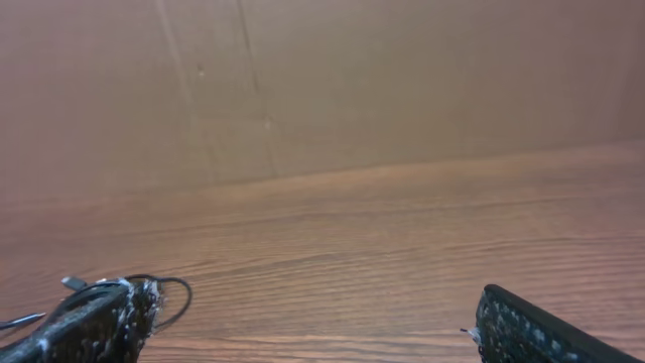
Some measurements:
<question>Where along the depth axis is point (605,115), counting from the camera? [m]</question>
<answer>0.557</answer>
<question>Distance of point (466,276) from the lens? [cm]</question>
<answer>34.2</answer>
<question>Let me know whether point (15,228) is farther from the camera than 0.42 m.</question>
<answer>Yes.</answer>
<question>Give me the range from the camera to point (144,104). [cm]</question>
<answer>62.7</answer>
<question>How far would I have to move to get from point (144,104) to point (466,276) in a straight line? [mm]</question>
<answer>620</answer>
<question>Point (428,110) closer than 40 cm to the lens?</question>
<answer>No.</answer>
